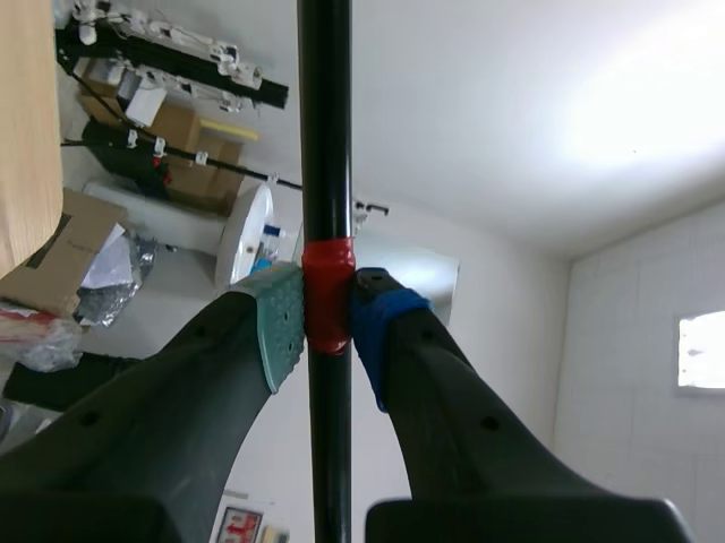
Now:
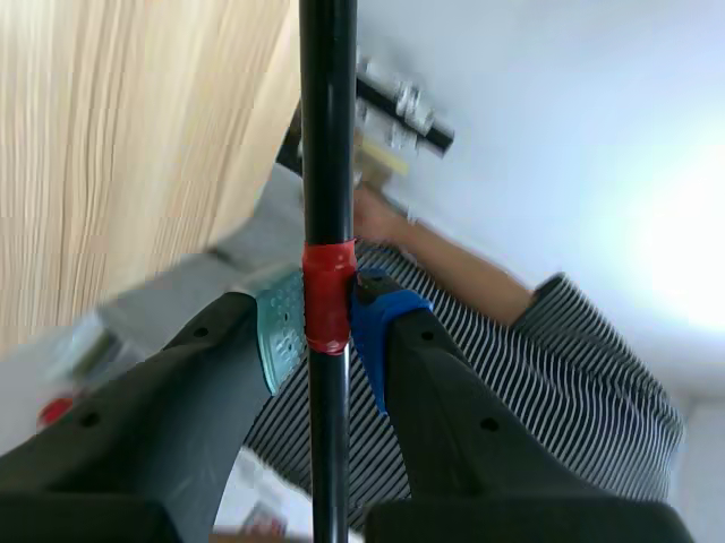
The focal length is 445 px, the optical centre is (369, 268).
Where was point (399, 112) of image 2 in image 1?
[223, 73]
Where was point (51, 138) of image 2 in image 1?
out of view
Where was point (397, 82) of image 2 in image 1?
[208, 43]
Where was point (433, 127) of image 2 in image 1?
[264, 79]
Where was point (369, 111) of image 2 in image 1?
[194, 85]
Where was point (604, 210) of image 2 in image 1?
[447, 117]
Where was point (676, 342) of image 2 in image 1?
[543, 216]
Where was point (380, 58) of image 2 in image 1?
[181, 22]
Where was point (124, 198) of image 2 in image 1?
out of view
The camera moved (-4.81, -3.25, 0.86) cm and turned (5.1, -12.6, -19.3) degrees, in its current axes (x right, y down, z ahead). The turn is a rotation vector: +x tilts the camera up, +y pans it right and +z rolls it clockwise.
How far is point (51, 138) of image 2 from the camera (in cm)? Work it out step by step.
Match in image 1: out of view, so can't triangulate
Depth by eye ≈ 22.0 cm
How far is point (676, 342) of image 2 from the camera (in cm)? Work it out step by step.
Match in image 1: (543, 216)
Lens distortion: small
With the camera's turn undone = (543, 216) rotated by (-5.1, 12.6, 19.3) degrees = (669, 337)
Disparity in x = 669 - 676 = -7 px, too small to triangulate
Depth by eye ≈ 200.8 cm
